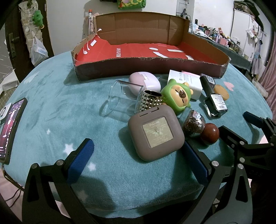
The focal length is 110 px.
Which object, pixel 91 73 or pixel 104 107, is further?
pixel 91 73

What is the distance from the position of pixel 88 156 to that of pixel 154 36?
440mm

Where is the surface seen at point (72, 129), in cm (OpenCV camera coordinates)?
(-8.2, 2.4, 11.7)

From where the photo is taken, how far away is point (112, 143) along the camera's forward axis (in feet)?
0.357

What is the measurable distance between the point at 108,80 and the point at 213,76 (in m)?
0.256

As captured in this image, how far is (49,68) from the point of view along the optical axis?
26.2cm

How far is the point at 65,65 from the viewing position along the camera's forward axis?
0.255 metres

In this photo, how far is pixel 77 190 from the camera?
0.070 metres

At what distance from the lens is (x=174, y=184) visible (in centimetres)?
8.0

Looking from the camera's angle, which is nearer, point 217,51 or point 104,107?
point 104,107

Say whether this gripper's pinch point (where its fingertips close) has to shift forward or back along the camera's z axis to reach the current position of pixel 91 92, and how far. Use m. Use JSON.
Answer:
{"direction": "forward", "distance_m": 0.033}

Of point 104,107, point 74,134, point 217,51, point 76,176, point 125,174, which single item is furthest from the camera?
point 217,51

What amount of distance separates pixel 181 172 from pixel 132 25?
1.445 ft

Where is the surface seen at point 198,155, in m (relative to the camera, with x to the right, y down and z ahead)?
(0.052, 0.039, 0.074)

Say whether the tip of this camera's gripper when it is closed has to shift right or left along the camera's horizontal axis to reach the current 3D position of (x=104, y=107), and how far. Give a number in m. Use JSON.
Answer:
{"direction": "left", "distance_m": 0.045}

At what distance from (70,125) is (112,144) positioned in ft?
0.213

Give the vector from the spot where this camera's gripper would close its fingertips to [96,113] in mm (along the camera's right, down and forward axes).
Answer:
(-54, -31, 4)

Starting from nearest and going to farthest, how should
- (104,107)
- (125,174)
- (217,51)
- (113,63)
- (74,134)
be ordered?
1. (125,174)
2. (74,134)
3. (104,107)
4. (113,63)
5. (217,51)

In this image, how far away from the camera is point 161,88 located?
6.55 inches

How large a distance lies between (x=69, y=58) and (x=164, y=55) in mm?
326

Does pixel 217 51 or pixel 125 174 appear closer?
pixel 125 174

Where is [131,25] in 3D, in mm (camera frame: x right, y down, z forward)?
(-20, -313, 306)

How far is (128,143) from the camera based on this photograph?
0.356 ft

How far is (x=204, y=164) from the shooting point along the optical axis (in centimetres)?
6.2

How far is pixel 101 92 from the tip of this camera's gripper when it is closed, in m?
0.091

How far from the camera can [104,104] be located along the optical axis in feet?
0.479

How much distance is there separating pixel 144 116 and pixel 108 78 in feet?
0.426
